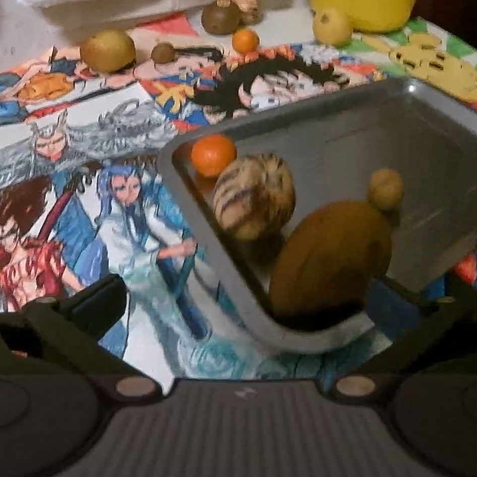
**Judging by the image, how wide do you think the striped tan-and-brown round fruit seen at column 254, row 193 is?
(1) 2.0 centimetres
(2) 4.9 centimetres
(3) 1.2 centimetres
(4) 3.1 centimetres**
(2)

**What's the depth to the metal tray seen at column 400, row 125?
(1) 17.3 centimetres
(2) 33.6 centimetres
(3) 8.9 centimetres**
(2)

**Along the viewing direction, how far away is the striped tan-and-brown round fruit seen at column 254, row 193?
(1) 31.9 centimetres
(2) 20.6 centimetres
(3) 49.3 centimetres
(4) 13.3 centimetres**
(2)

